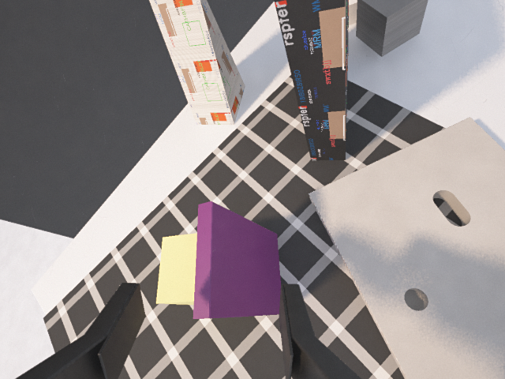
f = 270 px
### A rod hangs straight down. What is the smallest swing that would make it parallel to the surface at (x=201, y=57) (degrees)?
~22°

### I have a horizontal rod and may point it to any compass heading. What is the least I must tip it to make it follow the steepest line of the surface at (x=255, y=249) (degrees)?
~78°

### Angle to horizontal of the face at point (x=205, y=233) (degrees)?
~12°

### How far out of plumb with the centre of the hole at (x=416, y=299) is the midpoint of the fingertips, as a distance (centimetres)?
~10.4cm

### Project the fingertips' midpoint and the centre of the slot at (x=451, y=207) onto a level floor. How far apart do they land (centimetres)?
~15.3cm

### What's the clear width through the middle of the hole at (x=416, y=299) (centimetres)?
~1.4cm

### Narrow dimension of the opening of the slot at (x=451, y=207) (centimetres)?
~1.5cm

